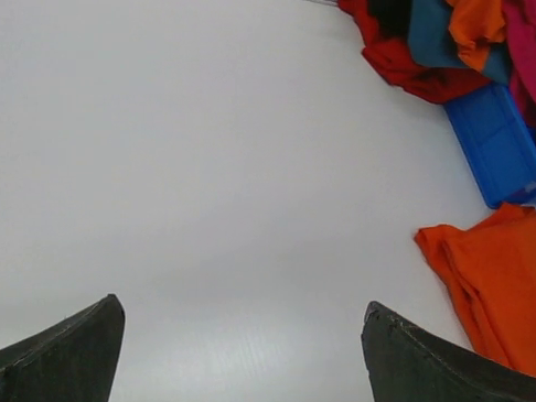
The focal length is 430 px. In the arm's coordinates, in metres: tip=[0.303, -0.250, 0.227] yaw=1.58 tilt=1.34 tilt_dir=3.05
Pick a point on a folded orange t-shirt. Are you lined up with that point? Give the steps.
Folded orange t-shirt: at (517, 303)
Where the gripper would land, going straight down: (141, 390)
Offset right in the picture: about 0.387 m
Offset up in the picture: about 0.102 m
Picture right, in the arm's axes = (cos(yaw), sin(yaw)) = (cos(1.58), sin(1.58)) = (-0.009, 1.000)
Picture up, in the arm's axes = (-sin(yaw), cos(yaw)) = (-1.000, -0.009)
Move = offset right * picture right + offset up * picture up = 0.387 * (-0.009, 1.000) + 0.102 * (-1.000, -0.009) = (-0.105, 0.386) m
Target = tip + move = (0.303, -0.250) + (-0.105, 0.386) = (0.198, 0.136) m
Length of the move = sqrt((-0.105)^2 + 0.386^2) = 0.400 m
Lined up (within 0.02 m)? 0.400 >= 0.02, so no
